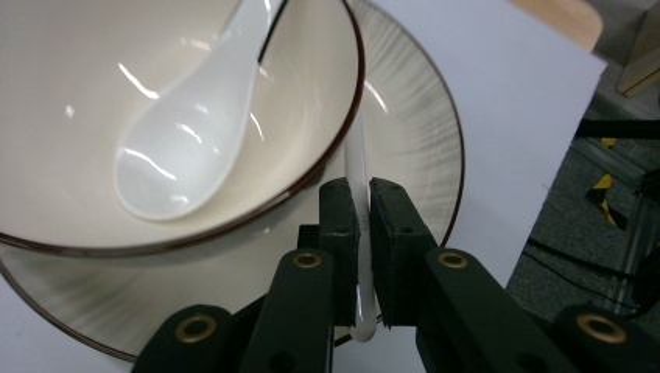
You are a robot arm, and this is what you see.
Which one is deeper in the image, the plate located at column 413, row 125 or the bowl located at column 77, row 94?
the plate

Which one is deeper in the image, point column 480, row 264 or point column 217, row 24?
point column 217, row 24

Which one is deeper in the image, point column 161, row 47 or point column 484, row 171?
point column 484, row 171

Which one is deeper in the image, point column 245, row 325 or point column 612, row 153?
point column 612, row 153

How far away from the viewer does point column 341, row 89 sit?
0.099 m

